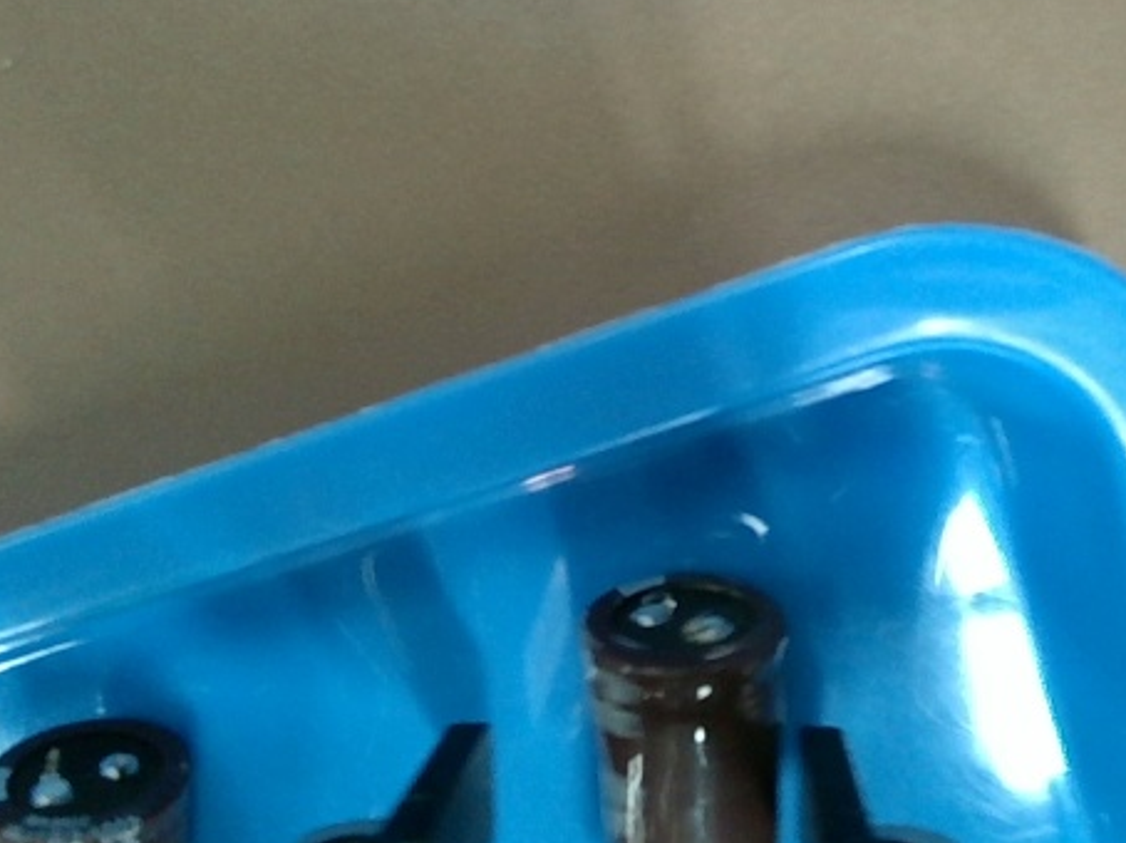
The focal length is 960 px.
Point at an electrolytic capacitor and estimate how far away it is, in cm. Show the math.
Position in the image: (683, 799)
Edges: (606, 795), (777, 795)
Size in pixels = 777 - 606 = 171 px
Actual size ≈ 2.5 cm
Distance from the camera = focal length * actual size / size in pixels = 960 * 2.5 / 171 = 14.0 cm
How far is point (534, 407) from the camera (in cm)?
11.4
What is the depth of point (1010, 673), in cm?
15.6
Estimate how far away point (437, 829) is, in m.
0.127
